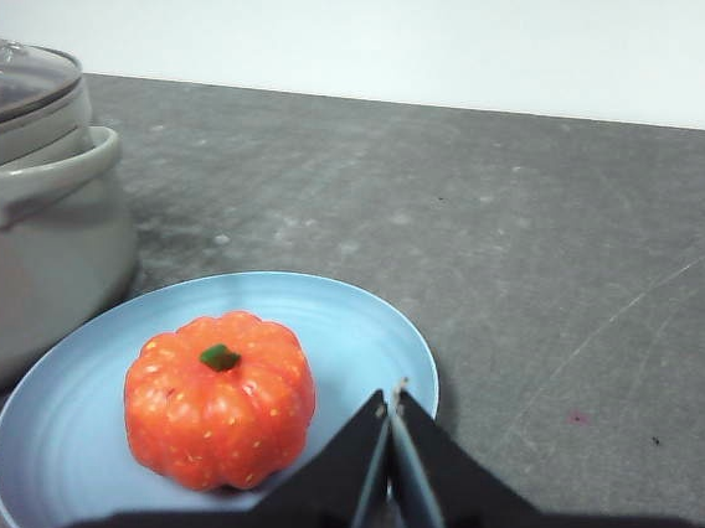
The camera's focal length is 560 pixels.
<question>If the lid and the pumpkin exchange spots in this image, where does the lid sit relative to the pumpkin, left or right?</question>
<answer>Right</answer>
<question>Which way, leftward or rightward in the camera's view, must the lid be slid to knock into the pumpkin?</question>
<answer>Rightward</answer>
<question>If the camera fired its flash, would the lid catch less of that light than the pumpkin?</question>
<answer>Yes</answer>
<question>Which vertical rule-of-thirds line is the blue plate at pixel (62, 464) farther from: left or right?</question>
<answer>Right</answer>
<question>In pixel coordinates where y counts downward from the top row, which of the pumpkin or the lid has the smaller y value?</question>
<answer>The lid</answer>
